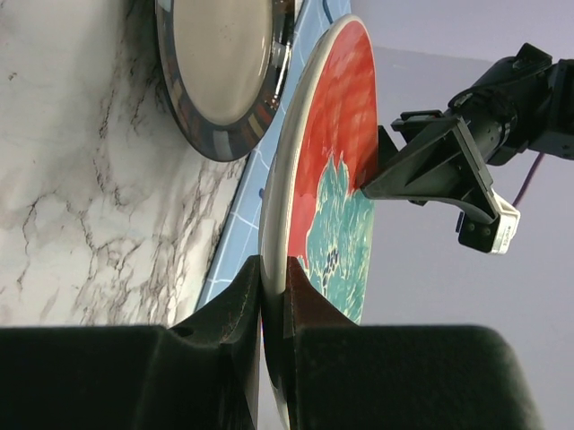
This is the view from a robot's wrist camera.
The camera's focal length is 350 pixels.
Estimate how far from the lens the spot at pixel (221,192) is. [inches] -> 15.4 in.
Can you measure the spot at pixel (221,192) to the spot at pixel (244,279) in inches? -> 11.4 in.
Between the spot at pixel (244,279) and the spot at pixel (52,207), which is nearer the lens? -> The spot at pixel (244,279).
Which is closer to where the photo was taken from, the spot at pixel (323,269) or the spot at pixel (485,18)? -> The spot at pixel (323,269).
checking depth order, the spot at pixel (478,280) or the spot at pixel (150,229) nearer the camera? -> The spot at pixel (150,229).
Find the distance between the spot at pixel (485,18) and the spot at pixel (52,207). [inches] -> 29.2 in.
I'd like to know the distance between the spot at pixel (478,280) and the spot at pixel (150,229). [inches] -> 23.1 in.
